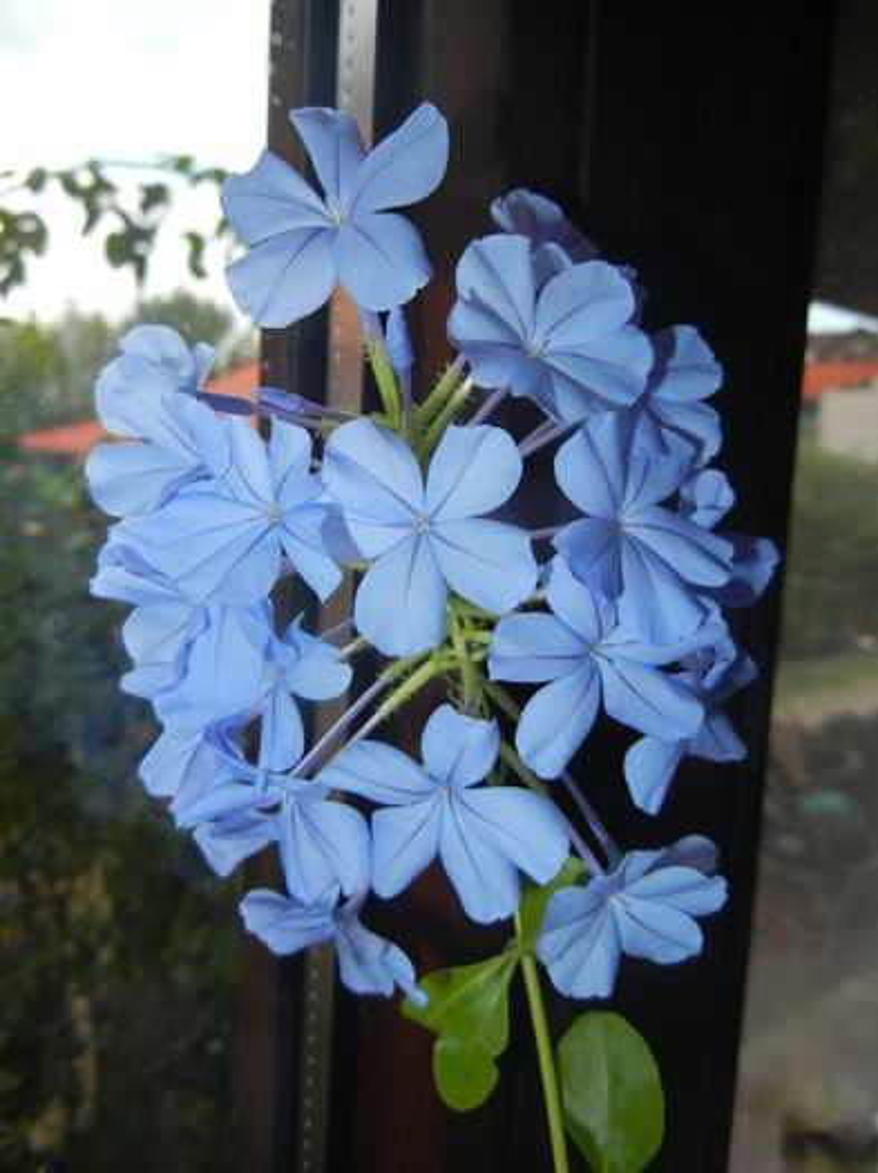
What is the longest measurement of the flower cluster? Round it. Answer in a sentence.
The estimated length of the flower cluster is 0.14 meters.
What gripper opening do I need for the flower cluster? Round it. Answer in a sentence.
A gripper closing on the flower cluster needs an opening of about 0.10 meters.
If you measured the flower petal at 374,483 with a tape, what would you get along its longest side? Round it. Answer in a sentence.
At its longest, the flower petal at 374,483 measures roughly 0.02 meters.
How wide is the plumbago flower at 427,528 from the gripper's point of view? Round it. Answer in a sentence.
To grasp the plumbago flower at 427,528, the gripper must open about 0.03 meters.
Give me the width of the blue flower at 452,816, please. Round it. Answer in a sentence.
The estimated width of the blue flower at 452,816 is 0.04 meters.
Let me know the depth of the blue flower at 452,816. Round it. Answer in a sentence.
In camera coordinates, the blue flower at 452,816 has a depth of 0.21 meters.
